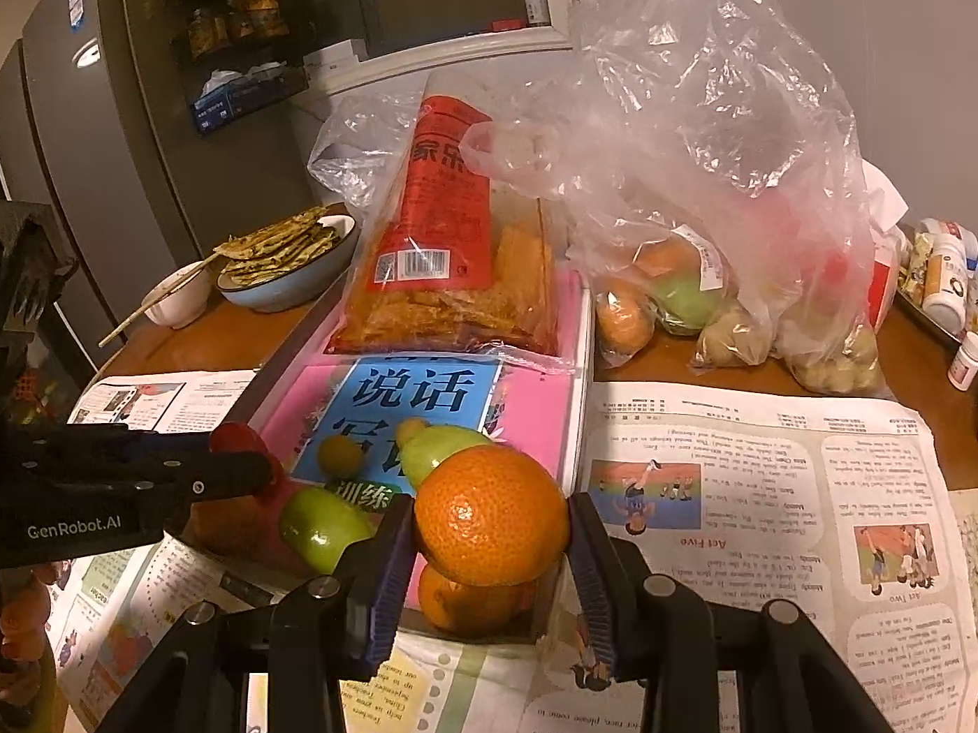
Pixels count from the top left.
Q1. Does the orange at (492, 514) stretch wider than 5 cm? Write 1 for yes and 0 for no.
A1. 0

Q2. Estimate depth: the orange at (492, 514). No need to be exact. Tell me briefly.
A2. The range from the camera to the orange at (492, 514) is 10 cm.

